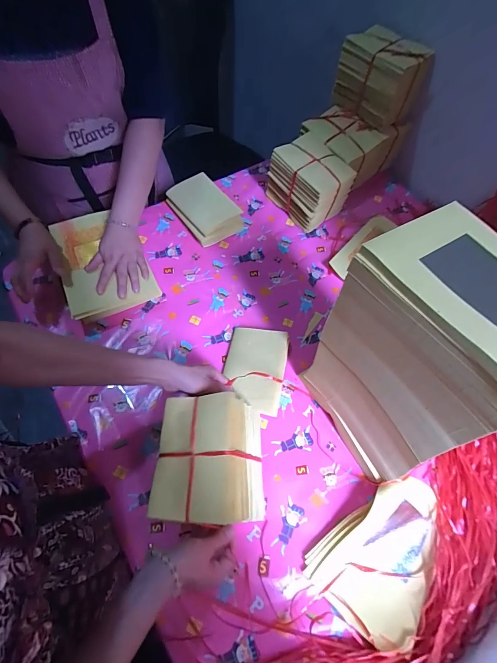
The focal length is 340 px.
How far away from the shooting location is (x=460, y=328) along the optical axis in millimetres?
321

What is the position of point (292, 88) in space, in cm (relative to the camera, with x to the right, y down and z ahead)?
(16.8, -91.9, 128.1)

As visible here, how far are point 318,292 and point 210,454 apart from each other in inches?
17.67

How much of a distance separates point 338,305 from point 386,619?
474 mm

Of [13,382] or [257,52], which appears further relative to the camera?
[257,52]

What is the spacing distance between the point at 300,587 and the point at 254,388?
0.315m

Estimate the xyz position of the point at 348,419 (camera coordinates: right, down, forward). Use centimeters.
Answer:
(17.6, 15.5, 59.2)

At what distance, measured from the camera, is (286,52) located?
1.149 metres

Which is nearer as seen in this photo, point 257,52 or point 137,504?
point 137,504

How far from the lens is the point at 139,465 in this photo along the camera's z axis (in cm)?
58.2

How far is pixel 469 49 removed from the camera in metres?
0.673

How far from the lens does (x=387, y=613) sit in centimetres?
51.0

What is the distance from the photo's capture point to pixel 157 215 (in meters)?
0.816

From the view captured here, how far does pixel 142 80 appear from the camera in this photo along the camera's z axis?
1251 millimetres

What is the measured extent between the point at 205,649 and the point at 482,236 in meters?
0.657

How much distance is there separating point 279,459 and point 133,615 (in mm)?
312

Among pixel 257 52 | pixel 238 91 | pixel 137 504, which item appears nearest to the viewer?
pixel 137 504

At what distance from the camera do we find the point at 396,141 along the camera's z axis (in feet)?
2.697

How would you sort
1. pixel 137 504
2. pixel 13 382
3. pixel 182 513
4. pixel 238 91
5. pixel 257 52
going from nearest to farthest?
pixel 13 382, pixel 182 513, pixel 137 504, pixel 257 52, pixel 238 91

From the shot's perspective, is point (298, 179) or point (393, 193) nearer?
point (298, 179)

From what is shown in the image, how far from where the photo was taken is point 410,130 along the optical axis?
2.707 ft

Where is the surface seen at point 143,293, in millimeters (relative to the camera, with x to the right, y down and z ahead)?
(-212, -76, 680)

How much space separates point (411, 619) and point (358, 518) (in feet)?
0.496
